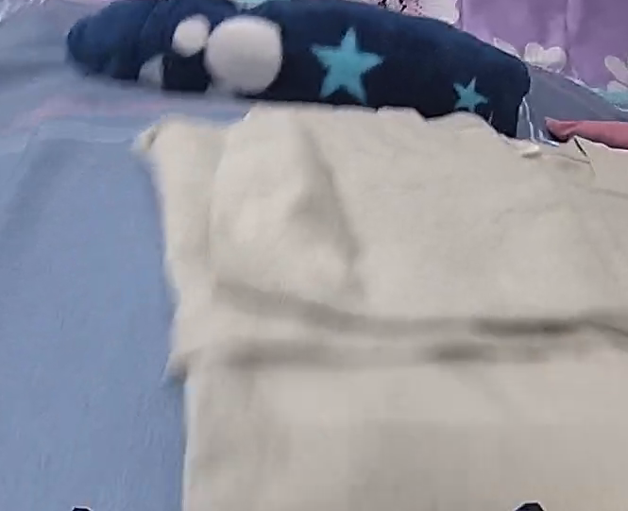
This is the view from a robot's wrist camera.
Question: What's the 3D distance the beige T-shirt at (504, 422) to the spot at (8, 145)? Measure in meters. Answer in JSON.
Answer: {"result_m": 0.310}

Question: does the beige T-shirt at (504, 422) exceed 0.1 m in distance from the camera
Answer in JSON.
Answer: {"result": true}

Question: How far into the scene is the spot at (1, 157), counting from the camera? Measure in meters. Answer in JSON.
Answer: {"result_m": 0.302}

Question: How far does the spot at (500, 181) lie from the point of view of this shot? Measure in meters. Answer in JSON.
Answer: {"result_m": 0.323}

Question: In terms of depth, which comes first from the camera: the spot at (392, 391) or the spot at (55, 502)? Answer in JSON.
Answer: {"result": "spot at (55, 502)"}

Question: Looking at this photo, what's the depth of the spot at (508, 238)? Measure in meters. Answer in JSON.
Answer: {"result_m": 0.275}

